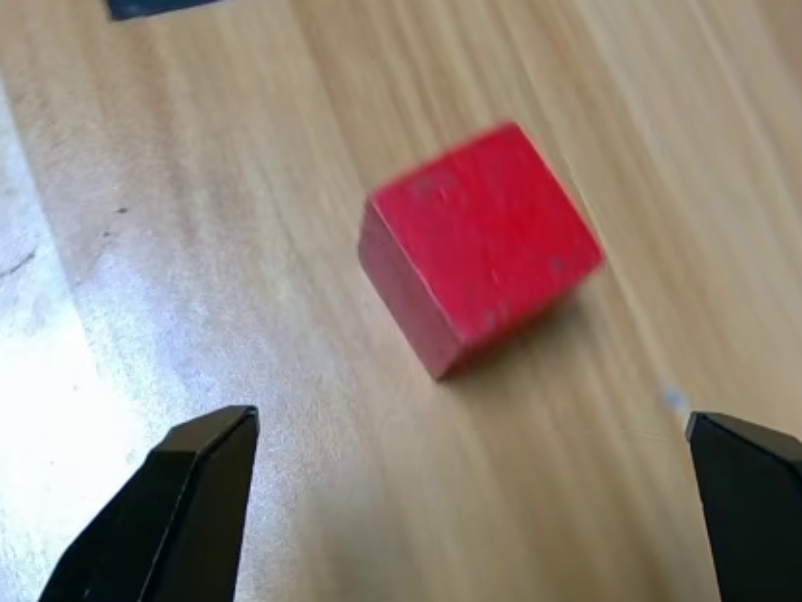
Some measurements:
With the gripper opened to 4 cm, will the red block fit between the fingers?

No.

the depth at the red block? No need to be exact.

16 cm.

